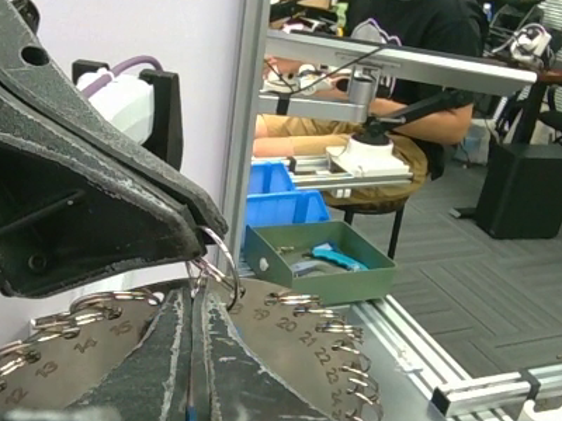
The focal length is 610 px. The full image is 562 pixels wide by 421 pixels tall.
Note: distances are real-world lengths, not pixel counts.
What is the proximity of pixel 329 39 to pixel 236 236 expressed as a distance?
1.047 ft

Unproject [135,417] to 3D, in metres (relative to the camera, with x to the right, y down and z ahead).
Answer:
(-0.018, 0.025, 0.072)

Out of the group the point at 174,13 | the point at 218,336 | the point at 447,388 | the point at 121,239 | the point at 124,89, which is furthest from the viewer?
the point at 447,388

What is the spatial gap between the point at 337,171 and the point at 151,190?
54.81 inches

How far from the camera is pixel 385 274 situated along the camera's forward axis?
1013 mm

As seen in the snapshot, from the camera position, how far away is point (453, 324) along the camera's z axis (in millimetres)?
2465

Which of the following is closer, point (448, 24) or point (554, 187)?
point (448, 24)

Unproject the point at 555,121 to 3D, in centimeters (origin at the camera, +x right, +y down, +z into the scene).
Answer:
(158.1, -51.8, 378.5)

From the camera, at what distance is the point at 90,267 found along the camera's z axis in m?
0.172

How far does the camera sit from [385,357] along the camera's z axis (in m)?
0.908

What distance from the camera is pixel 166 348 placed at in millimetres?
100

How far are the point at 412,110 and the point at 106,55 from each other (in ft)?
2.862

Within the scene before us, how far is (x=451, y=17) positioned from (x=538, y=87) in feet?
7.552

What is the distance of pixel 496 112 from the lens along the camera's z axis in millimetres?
4408

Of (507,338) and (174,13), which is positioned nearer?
(174,13)

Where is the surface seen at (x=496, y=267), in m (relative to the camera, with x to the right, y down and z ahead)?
(0.986, 0.267, 2.963)

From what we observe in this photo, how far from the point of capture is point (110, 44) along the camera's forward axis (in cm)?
72.4

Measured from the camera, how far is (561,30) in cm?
441.5

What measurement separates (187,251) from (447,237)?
10.393ft

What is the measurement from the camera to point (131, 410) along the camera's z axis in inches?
2.93

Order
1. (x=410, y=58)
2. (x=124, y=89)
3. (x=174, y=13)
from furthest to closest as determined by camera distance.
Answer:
(x=410, y=58) > (x=174, y=13) > (x=124, y=89)

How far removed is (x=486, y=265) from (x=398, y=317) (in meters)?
2.106
